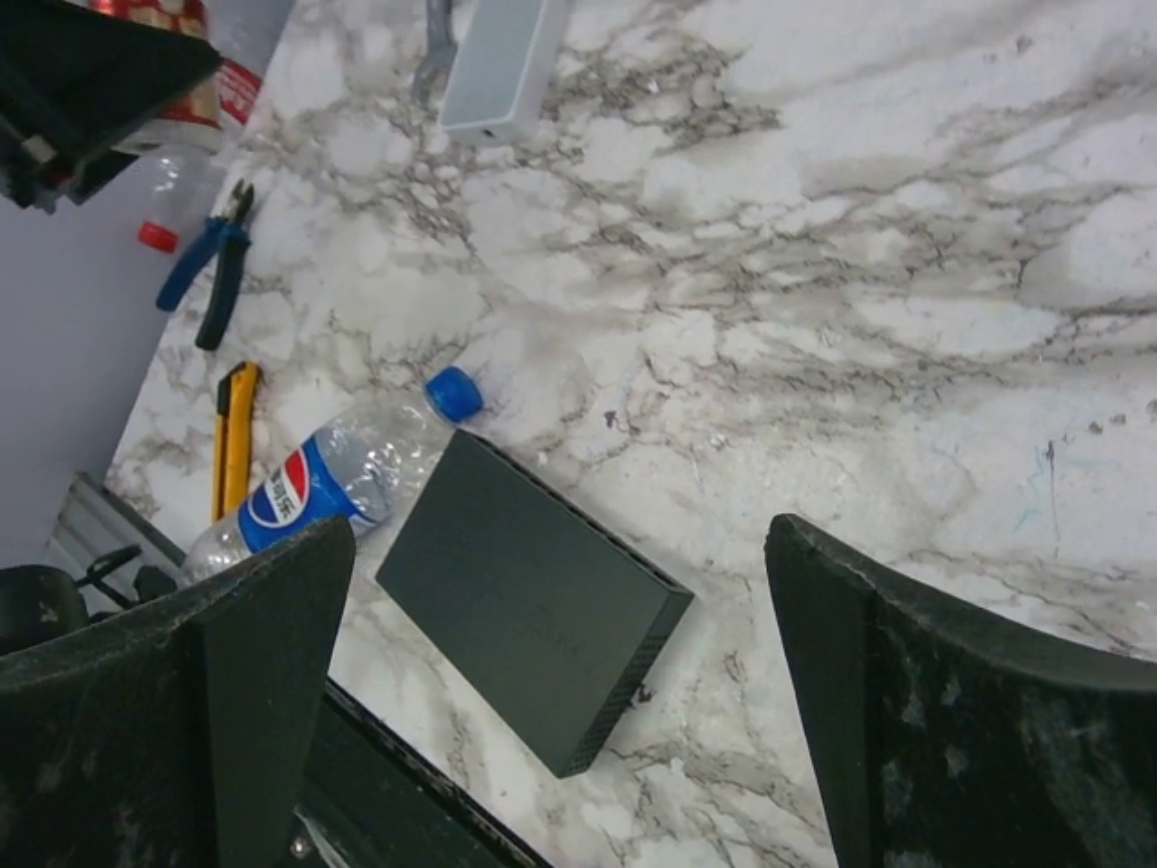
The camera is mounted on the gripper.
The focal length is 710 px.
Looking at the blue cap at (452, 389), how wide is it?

About 2.6 centimetres across.

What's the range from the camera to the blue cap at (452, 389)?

It's 39.9 centimetres away.

